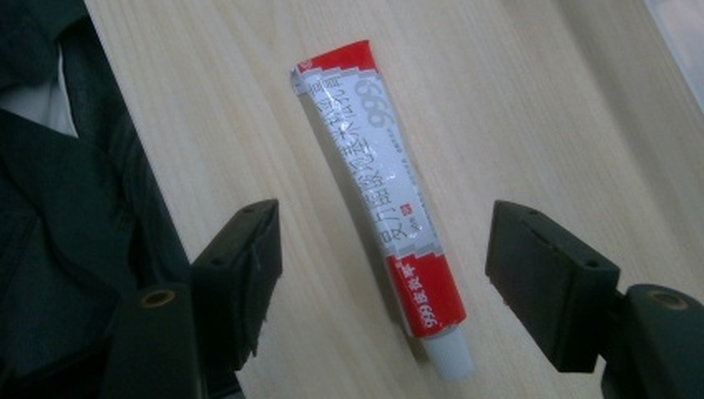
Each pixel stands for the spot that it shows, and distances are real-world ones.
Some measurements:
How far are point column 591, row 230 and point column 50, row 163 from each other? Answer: 0.284 m
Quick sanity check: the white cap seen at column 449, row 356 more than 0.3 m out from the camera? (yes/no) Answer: no
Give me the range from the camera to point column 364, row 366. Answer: 0.138 m
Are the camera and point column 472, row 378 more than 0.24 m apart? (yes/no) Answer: no
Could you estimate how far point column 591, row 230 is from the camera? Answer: 0.146 m
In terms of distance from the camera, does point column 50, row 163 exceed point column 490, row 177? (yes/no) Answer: yes
